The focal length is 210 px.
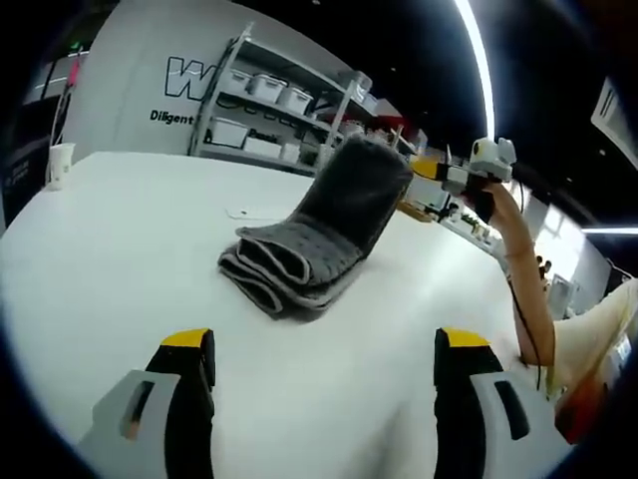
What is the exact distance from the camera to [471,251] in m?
1.101

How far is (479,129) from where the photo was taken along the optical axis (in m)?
3.052

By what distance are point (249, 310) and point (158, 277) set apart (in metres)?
0.098

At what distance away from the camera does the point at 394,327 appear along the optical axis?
0.728ft

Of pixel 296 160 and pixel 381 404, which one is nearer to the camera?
pixel 381 404

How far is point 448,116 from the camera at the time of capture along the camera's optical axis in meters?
3.288

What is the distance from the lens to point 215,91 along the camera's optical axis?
4.276ft

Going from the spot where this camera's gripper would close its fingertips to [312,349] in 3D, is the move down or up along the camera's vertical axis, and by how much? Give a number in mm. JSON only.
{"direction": "down", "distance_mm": 42}

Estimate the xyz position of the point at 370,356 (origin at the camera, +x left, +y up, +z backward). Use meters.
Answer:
(-0.044, -0.109, -0.171)

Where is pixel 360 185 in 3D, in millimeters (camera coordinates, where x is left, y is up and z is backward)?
(-55, 80, -303)

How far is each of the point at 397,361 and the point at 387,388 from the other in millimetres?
38

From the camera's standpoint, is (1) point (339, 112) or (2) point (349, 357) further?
(1) point (339, 112)

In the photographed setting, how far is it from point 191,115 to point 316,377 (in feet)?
8.498

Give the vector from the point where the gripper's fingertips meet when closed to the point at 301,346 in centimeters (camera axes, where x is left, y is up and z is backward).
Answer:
(1.5, -3.9, -3.5)

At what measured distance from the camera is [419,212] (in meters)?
1.370

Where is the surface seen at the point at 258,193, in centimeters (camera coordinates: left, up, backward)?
(17.0, 12.3, -53.2)

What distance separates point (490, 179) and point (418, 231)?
697 millimetres

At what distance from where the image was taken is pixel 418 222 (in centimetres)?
121.0

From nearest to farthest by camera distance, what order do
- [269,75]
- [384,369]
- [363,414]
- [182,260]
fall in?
[363,414], [384,369], [182,260], [269,75]

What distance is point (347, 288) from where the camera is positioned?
0.266 m

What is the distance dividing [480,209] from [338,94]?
9.247 feet

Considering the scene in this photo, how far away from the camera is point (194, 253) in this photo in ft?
0.691

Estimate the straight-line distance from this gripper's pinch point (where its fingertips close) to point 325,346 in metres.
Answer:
0.062

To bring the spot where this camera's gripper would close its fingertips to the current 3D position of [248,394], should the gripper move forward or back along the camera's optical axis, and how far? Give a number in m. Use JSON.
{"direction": "back", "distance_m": 0.021}

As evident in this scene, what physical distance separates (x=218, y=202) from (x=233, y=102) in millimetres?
2357

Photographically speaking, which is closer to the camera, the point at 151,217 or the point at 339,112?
the point at 151,217

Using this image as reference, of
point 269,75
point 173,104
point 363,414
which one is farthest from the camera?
point 269,75
